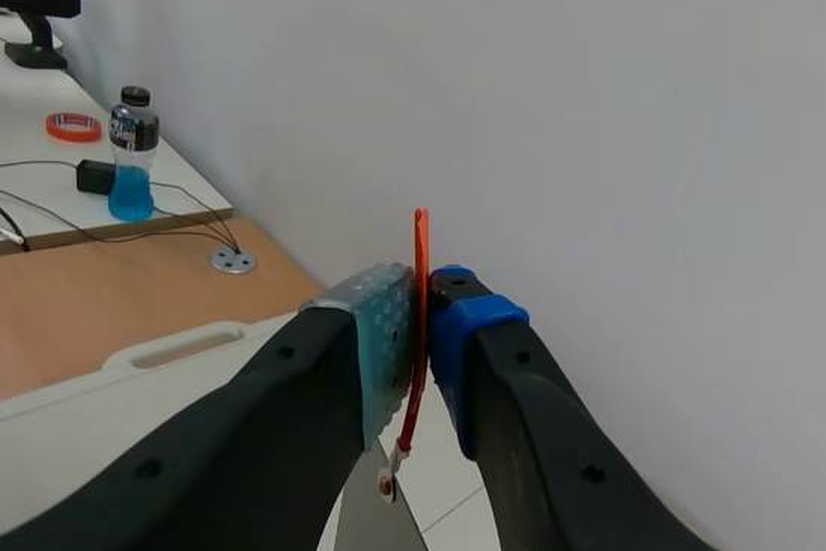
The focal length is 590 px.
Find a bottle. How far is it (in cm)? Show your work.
Position in the image: (133, 119)
Opposite edges: (132, 220), (135, 86)
Apparent size = √((135 − 132)² + (220 − 86)²) = 134 px
Actual size ≈ 22.5 cm
Distance = focal length × actual size / apparent size = 590 × 22.5 / 134 = 99.1 cm
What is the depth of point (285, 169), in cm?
103.0
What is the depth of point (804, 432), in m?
0.602
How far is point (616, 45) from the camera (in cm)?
62.5
